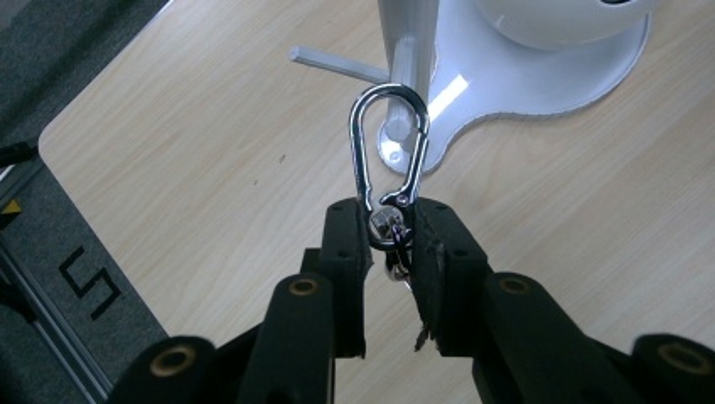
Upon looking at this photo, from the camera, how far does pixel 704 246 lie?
0.28m

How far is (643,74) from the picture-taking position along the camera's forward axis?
0.30 meters

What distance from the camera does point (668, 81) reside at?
0.968 ft

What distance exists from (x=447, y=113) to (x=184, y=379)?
0.29m

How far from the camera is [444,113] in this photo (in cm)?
30.6

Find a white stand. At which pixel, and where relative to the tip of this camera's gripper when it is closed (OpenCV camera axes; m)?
(538,76), offset (0.138, -0.110, 0.184)

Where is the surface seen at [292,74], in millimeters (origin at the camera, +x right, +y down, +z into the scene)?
(-62, -122, 348)

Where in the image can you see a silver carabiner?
[388,140]

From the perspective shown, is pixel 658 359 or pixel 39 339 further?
pixel 39 339

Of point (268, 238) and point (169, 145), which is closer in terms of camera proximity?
point (268, 238)

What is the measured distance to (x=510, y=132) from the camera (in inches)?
12.22

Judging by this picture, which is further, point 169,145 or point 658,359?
point 169,145

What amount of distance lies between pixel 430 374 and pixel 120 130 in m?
0.38

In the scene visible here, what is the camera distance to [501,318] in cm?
6.2

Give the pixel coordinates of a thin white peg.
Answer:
(338, 59)

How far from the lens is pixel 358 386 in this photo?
30.9 cm

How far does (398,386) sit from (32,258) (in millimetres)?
1312

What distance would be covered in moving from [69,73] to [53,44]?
138 millimetres

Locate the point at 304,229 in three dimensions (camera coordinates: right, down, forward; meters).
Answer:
(-0.048, 0.025, 0.331)

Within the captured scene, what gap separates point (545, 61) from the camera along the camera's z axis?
0.30 meters
